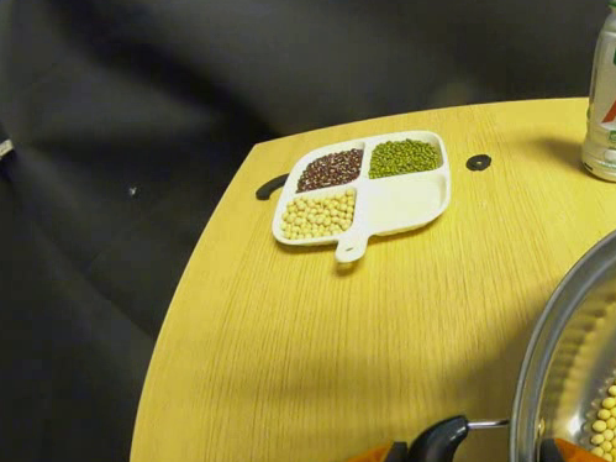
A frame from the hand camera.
### The table seen at <269, 369> is how far from the camera?
(A) 25 cm (B) 8 cm (C) 14 cm (D) 44 cm
A

### Work out how far the surface at <288, 231> is from the surface at <530, 80>.
(A) 135 cm (B) 26 cm (C) 45 cm (D) 78 cm
C

### Determine the distance from the table seen at <269, 369> to the surface at <147, 148>.
(A) 29 cm (B) 48 cm
B

### Estimate, in the real 3D scene, the distance from the surface at <490, 145> to the surface at <495, 184>.
(A) 8 cm (B) 18 cm
A

### Would you say the surface at <288, 231> sits under 20 cm away from the camera?
(A) Yes (B) No
B

### So how far away from us is the surface at <530, 80> in this picture?
(A) 49 cm (B) 145 cm (C) 249 cm (D) 84 cm
A

### Range to the surface at <495, 184>?
(A) 32 cm (B) 85 cm (C) 139 cm (D) 52 cm
A

### How far is it from the surface at <548, 77> over to the surface at <174, 183>?
(A) 28 cm (B) 61 cm
B

